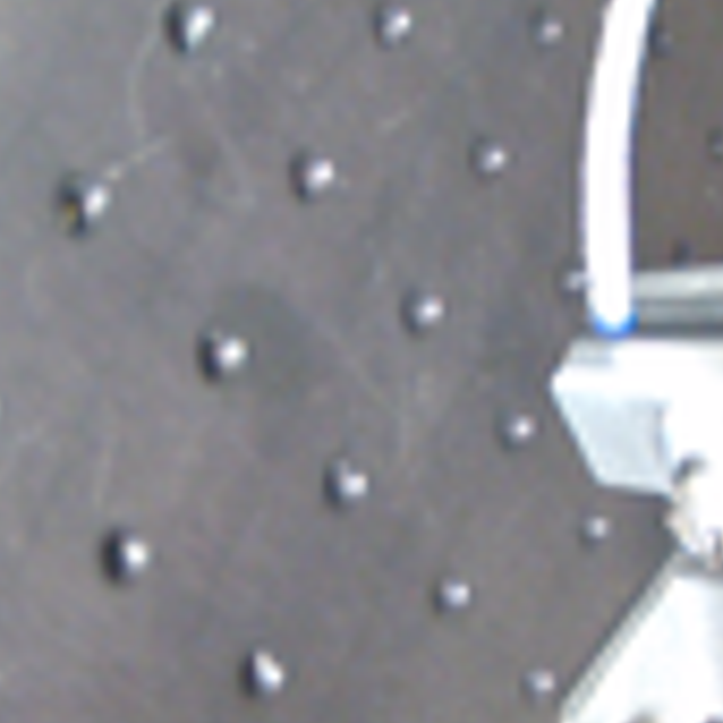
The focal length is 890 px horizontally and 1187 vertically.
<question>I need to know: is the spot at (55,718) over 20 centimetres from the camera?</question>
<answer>no</answer>
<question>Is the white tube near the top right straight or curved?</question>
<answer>Curved</answer>
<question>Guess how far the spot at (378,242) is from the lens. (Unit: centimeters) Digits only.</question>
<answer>13.7</answer>
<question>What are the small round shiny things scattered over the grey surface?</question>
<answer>They are small shiny bumps or studs, arranged in a regular pattern.</answer>
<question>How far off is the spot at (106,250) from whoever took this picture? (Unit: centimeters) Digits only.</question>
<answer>11.3</answer>
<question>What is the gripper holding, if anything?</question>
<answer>Nothing that can be seen</answer>
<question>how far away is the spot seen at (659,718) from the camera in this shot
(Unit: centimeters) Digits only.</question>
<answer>16.8</answer>
